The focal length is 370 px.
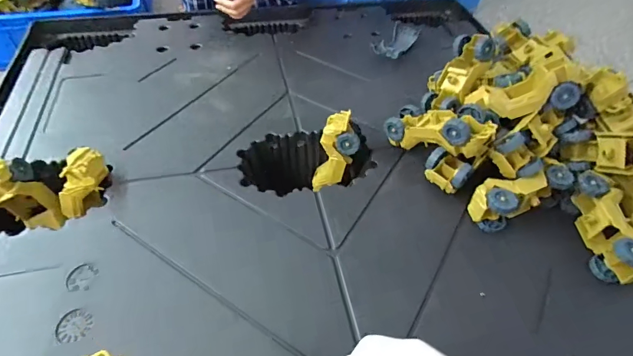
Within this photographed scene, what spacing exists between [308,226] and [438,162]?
0.718 feet

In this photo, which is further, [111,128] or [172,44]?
[172,44]

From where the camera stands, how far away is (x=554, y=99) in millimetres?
537

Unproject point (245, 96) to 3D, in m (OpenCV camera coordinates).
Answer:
(-0.136, -0.157, 0.702)

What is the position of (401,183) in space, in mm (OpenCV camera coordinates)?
(136, 9, 583)

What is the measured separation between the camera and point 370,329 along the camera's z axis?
444mm

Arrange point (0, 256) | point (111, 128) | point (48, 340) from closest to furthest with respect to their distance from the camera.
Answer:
point (48, 340)
point (0, 256)
point (111, 128)

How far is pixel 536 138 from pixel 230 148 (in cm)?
48.1

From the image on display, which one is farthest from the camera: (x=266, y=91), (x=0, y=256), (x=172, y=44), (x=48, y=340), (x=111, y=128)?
(x=172, y=44)

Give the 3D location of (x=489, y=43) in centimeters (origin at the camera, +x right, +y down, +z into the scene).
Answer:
(27.9, -21.8, 59.1)

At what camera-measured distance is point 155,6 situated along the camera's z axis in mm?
1190

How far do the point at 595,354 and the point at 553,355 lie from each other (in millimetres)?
48

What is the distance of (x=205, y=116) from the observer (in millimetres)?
664

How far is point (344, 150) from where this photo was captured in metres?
0.603

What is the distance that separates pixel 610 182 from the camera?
0.517m

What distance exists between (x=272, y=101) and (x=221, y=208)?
260 mm

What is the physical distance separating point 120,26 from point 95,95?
32.1 centimetres

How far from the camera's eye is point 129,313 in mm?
439

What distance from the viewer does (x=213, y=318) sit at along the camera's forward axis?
438 mm

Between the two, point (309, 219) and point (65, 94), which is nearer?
point (309, 219)

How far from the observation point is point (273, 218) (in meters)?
0.535

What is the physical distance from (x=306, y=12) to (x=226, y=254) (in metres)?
0.660

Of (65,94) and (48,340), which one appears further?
(65,94)
